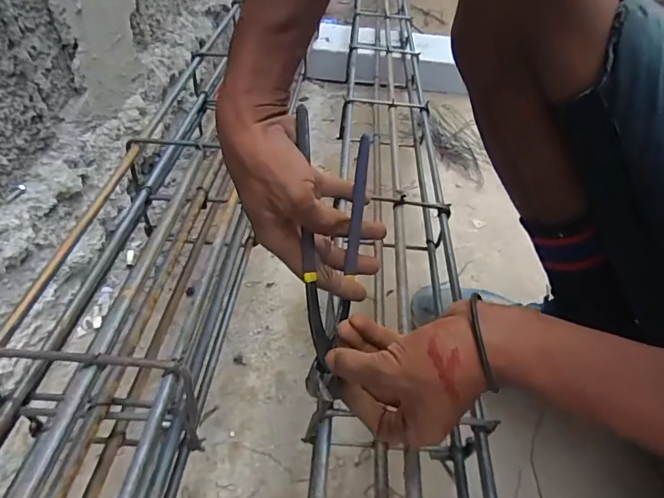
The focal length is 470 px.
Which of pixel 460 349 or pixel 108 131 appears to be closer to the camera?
pixel 460 349

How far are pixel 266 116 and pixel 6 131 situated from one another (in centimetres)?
32.1

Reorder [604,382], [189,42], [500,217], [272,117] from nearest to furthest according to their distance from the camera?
[604,382] < [272,117] < [500,217] < [189,42]

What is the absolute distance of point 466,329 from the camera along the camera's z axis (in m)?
0.28

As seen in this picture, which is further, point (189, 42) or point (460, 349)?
point (189, 42)

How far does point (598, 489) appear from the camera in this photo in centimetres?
46.4

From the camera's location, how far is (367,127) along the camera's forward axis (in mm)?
1023

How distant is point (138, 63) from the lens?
0.68 meters

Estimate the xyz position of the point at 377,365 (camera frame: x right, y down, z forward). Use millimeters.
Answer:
(29, 73, 295)

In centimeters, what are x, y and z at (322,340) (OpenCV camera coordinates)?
(-0.7, 6.8, 35.0)

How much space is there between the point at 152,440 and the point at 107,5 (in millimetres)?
559

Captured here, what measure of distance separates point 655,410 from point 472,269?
0.46m

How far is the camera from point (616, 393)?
0.828 feet

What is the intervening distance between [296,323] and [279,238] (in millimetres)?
299

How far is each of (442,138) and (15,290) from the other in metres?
0.77

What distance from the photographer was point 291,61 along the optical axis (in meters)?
0.32

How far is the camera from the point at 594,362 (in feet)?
0.86

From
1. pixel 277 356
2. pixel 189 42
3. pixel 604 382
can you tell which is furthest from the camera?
pixel 189 42

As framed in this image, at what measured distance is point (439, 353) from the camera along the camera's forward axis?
27.5 cm

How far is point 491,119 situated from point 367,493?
373 millimetres

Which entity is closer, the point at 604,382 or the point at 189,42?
the point at 604,382

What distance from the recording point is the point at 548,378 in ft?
0.86

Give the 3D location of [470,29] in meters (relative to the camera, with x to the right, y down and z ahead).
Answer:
(0.117, -0.185, 0.396)
